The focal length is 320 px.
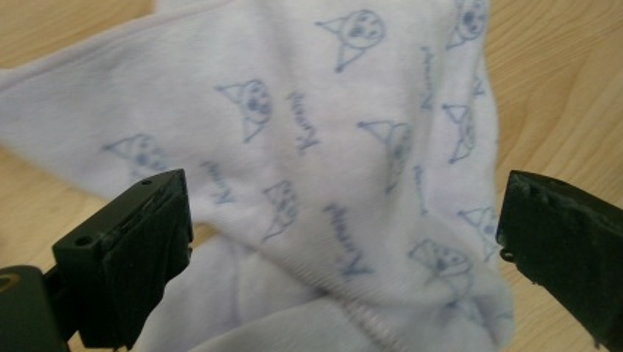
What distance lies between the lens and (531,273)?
8.1 centimetres

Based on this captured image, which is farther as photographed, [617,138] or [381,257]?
[617,138]

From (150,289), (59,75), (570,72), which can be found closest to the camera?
(150,289)

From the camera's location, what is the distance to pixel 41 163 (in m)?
0.151

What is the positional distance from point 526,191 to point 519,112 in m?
0.141

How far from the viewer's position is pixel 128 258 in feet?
0.206

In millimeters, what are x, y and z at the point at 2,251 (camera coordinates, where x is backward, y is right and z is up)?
(-151, -147, -36)

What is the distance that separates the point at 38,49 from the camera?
0.159 metres

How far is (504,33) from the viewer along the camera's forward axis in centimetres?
19.6

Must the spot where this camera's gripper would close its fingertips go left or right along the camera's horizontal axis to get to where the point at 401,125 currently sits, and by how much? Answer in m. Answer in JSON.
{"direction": "right", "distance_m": 0.032}

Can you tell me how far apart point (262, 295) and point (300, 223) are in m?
0.043

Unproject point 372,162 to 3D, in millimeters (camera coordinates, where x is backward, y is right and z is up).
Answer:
(-145, 28, 7)

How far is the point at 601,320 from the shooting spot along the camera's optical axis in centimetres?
6.4

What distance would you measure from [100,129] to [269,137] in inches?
3.16

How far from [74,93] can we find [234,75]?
0.245 ft

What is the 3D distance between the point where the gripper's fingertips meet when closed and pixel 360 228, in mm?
44

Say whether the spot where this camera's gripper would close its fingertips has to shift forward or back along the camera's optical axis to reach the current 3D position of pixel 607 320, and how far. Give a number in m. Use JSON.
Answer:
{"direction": "back", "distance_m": 0.050}

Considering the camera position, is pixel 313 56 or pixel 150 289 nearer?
pixel 150 289

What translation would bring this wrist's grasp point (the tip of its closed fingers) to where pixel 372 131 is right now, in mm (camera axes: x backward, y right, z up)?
(-32, 18, 28)

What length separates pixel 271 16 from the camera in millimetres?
158

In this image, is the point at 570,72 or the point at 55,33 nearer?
the point at 55,33

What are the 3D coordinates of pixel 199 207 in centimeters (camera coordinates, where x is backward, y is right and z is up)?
(-15.9, -5.6, -1.6)

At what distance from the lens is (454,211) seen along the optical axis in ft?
0.549

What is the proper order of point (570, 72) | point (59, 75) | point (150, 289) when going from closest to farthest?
point (150, 289) → point (59, 75) → point (570, 72)

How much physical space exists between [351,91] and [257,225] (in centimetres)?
8.0

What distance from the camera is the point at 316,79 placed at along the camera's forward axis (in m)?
0.154

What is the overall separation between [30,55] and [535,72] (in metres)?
0.283
